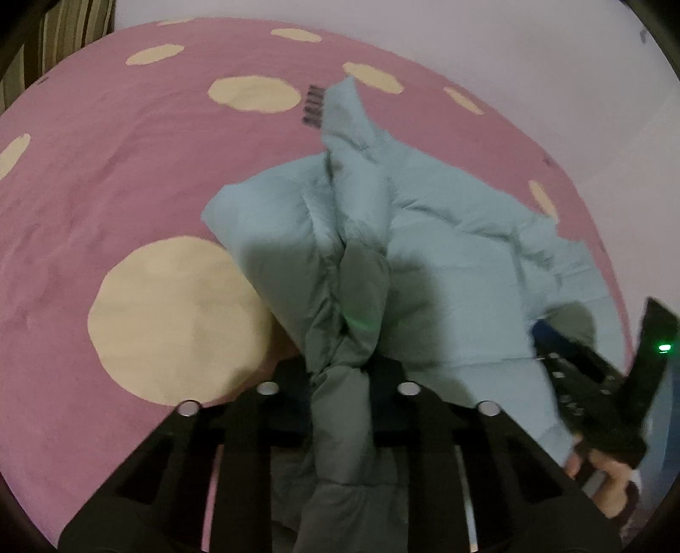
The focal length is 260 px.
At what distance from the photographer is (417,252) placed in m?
0.168

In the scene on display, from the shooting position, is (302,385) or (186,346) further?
(186,346)

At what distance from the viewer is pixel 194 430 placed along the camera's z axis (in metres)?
0.055

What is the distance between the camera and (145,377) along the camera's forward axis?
100 millimetres

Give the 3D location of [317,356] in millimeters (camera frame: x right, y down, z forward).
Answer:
(-11, 32, 101)

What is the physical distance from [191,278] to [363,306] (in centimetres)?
9.9

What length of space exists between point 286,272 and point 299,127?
0.177 metres

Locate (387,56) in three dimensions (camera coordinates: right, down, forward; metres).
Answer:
(0.103, -0.523, 0.445)

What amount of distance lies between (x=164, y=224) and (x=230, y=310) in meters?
0.073

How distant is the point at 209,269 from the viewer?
0.450ft

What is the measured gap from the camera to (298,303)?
11.1 cm

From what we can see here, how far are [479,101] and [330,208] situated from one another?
727 millimetres

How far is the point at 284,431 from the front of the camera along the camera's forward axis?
0.208ft

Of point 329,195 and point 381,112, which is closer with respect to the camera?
point 329,195

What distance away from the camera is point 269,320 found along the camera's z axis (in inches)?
5.48

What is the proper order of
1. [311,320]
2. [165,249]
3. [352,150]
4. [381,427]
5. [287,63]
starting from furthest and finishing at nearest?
[287,63] > [352,150] > [165,249] > [311,320] > [381,427]

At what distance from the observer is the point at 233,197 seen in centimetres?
12.4
